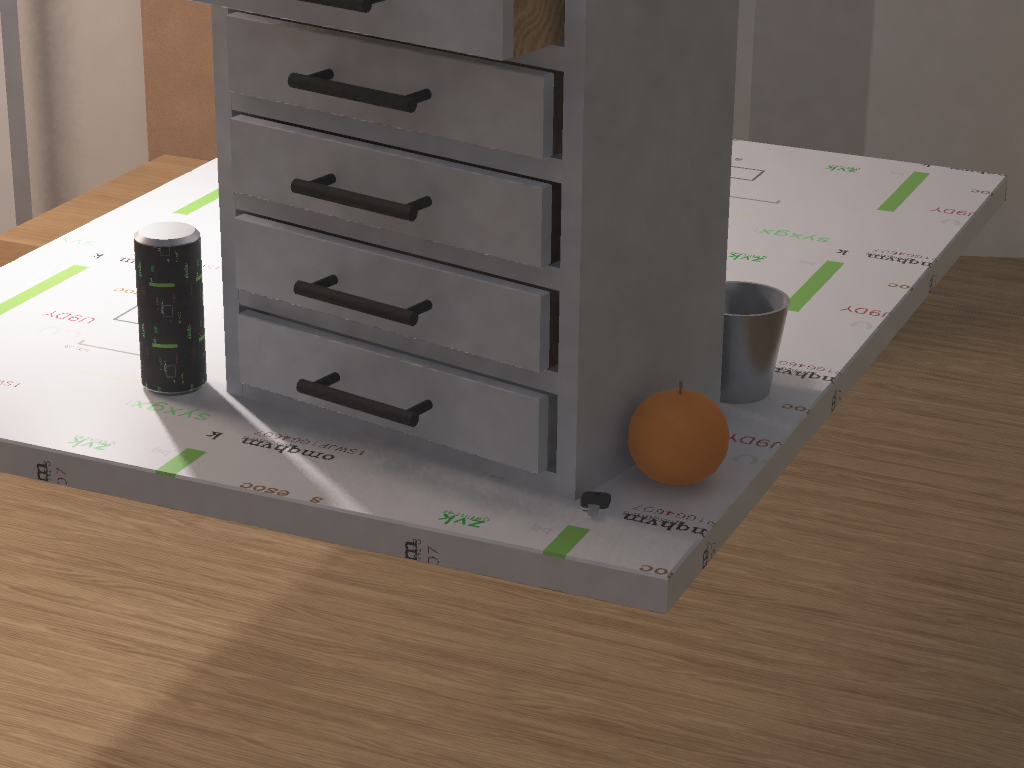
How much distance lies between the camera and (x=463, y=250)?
5.540 ft

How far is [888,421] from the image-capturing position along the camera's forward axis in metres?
3.473

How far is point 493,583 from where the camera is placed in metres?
2.972

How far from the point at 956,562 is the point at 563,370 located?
1499 millimetres

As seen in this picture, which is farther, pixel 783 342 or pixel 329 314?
pixel 783 342

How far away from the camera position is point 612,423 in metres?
1.717

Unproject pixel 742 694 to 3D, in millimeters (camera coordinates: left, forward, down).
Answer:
(-271, 2717, 365)

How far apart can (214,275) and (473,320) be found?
52.1cm

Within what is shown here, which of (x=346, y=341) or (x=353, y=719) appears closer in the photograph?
(x=346, y=341)

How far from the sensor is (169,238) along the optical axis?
1826 millimetres

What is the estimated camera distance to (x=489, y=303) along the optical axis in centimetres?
167.4

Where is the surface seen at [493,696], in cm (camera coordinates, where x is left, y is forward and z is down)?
(2.2, 270.7, 36.6)

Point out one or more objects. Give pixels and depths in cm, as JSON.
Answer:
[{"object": "key", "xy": [595, 502], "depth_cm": 168.8}]

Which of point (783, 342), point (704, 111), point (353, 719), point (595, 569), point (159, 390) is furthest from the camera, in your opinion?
point (353, 719)

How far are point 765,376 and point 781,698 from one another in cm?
92.7

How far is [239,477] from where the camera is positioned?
5.678 ft

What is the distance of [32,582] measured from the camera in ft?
9.718

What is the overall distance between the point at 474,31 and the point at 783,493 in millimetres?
1779
